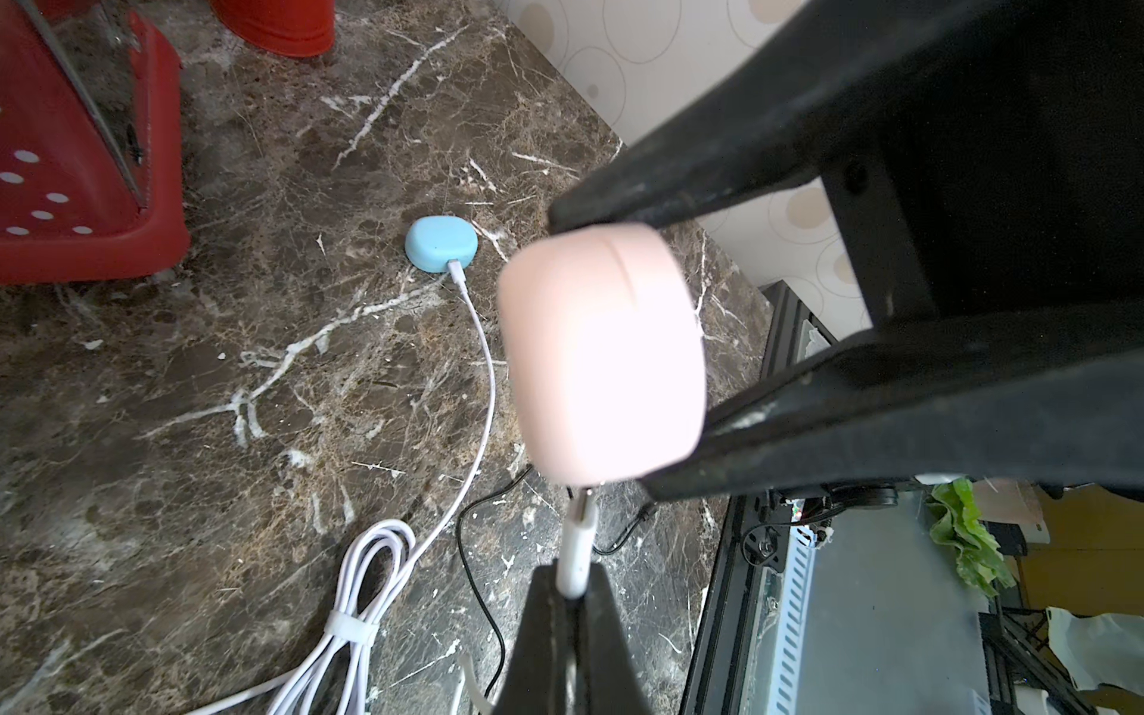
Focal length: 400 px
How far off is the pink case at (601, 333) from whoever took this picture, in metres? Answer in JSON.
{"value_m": 0.055}
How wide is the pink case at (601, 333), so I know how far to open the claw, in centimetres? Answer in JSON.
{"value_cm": 2.8}
